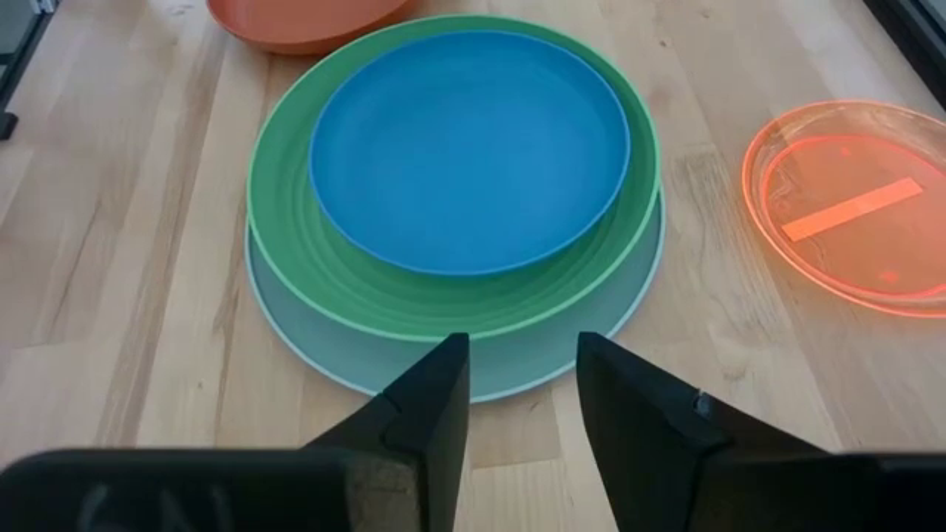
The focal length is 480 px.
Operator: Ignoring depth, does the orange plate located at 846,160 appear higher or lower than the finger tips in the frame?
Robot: higher
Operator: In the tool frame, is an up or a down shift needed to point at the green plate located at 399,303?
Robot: down
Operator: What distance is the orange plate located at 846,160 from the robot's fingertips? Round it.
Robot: 32 centimeters
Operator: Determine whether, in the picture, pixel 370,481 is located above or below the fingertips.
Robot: below
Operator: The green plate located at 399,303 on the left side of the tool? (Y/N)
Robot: Y
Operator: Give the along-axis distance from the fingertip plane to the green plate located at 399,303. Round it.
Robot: 15 centimeters
